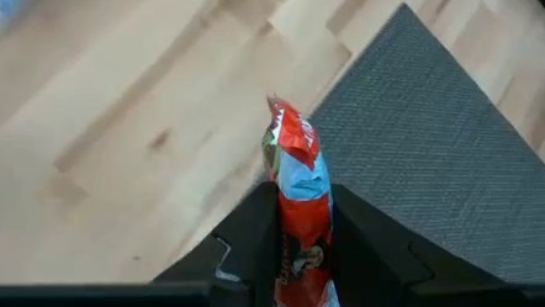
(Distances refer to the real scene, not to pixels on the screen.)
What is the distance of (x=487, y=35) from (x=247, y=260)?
52.8 centimetres

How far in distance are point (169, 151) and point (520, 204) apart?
412 mm

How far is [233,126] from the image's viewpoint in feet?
1.167

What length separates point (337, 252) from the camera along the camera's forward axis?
0.296ft

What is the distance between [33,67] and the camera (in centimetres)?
29.9

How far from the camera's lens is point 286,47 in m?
0.383

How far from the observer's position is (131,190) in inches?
12.54

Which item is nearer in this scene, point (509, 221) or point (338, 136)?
point (338, 136)

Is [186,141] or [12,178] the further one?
[186,141]

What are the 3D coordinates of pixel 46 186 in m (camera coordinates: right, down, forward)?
(-0.169, 0.025, 0.296)

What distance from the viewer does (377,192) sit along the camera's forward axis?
1.329 ft

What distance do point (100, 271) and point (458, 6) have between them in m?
0.476

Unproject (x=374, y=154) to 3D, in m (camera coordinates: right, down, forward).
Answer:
(0.103, 0.001, 0.408)

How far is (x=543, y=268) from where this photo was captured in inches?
18.98

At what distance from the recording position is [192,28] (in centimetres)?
34.9

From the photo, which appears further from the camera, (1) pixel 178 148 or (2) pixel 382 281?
(1) pixel 178 148

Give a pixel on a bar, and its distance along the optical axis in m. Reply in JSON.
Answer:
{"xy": [300, 213], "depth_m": 0.088}
